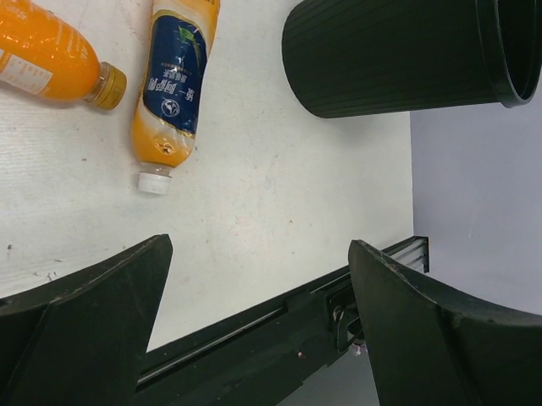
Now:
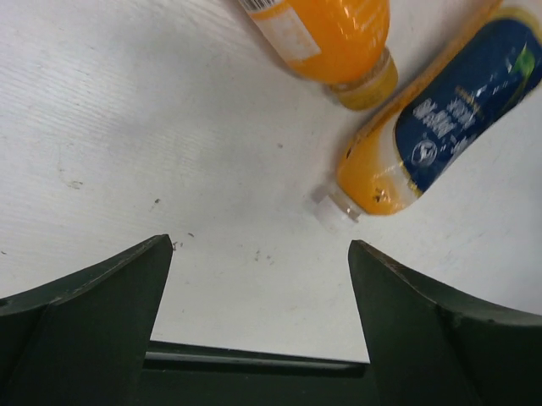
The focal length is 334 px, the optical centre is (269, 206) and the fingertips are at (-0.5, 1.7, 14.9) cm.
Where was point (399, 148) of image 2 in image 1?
[153, 111]
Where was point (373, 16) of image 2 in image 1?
[70, 41]
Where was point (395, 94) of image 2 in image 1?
[135, 87]
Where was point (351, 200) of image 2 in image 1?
[154, 164]
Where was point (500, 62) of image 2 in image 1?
[173, 39]
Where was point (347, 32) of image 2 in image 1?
[58, 56]
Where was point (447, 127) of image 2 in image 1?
[172, 86]
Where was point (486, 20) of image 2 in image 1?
[152, 24]
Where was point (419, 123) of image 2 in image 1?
[154, 92]
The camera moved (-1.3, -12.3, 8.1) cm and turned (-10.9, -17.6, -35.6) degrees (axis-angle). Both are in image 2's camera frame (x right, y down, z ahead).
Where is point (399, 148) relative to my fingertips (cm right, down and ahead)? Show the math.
Match in image 1: (153, 111)
Lens distortion: small
Without the rotation = (153, 111) rotated by (10.9, 17.6, 35.6) degrees = (349, 22)
Shift in y = 22 - 148 = -126 px
Pixels from centre = 22 - 206 = -184 px
Depth = (focal length · move down - pixels from centre · move ahead) / shift = (334 · (-12.3) - (-184) · 8.1) / (-126) = (-4108.2 - (-1490.4)) / (-126) = -2617.8 / (-126) = 20.8 cm
Right of the camera = (x - centre x) · depth / focal length = (399 - 269) · 20.8 / 334 = 8.1 cm
Down from the camera = (y - centre y) · depth / focal length = (148 - 206) · 20.8 / 334 = -3.6 cm
Offset = (right, down, depth) - fingertips = (8.1, -3.6, 20.8) - (-0.5, 1.7, 14.9) = (8.6, -5.3, 5.9) cm
Between the fingers? no
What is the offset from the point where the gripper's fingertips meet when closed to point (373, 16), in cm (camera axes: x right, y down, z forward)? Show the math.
Match in image 1: (70, 41)
Lens distortion: small
Without the rotation = (70, 41) rotated by (10.9, 17.6, 35.6) degrees = (321, -90)
Shift in y = -90 - 16 = -106 px
Pixels from centre = -90 - 206 = -296 px
Depth = (focal length · move down - pixels from centre · move ahead) / shift = (334 · (-12.3) - (-296) · 8.1) / (-106) = (-4108.2 - (-2397.6)) / (-106) = -1710.6 / (-106) = 16.1 cm
Right of the camera ≈ 5.1 cm
Down from the camera ≈ -9.3 cm
Offset = (right, down, depth) - fingertips = (5.1, -9.3, 16.1) - (-0.5, 1.7, 14.9) = (5.6, -11.0, 1.2) cm
Between the fingers? no
